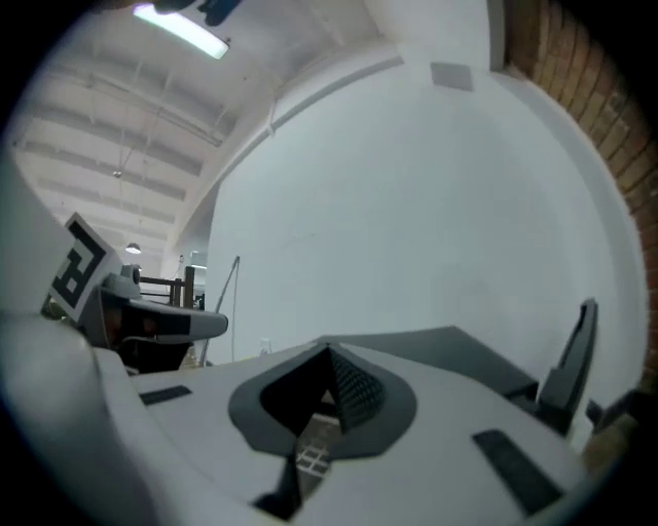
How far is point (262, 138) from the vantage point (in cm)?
115.8

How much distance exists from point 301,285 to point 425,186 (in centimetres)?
61.9

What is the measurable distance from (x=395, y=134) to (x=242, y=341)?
55.12 inches

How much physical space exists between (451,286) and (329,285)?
1.367 feet

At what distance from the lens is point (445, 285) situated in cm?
39.9

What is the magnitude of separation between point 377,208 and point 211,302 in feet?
4.891

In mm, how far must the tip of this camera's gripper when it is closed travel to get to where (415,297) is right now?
425

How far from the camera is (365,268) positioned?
533 mm

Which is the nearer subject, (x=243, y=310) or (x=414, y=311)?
(x=414, y=311)

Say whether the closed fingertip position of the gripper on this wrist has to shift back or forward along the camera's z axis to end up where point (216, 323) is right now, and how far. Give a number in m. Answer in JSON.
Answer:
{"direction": "forward", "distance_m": 0.032}

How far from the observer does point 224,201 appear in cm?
134.8

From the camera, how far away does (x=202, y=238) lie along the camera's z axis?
9.943 feet

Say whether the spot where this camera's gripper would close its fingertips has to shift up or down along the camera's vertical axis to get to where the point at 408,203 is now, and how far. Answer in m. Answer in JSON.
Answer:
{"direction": "up", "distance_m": 0.266}

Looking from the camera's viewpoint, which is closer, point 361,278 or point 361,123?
point 361,278

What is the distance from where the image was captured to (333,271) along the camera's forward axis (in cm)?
59.4

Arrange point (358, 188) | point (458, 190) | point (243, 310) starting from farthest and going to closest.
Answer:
point (243, 310), point (358, 188), point (458, 190)

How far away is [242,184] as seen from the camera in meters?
1.191

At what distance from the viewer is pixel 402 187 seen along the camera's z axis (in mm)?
506

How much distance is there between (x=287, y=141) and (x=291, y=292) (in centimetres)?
108.4

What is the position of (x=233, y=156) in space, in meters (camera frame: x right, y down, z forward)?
(-1.114, -1.232, 1.379)

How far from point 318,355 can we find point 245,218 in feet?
3.921

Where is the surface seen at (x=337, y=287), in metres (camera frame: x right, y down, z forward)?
(0.022, 0.084, 0.575)

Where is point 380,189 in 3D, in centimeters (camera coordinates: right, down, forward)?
(18.8, -29.0, 54.7)

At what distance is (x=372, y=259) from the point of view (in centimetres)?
52.6

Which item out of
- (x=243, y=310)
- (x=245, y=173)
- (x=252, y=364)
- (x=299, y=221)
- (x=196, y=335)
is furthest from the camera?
(x=245, y=173)

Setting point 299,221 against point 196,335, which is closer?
point 196,335

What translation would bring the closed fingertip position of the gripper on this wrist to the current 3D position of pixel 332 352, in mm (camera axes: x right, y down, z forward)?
(7, 7, -9)
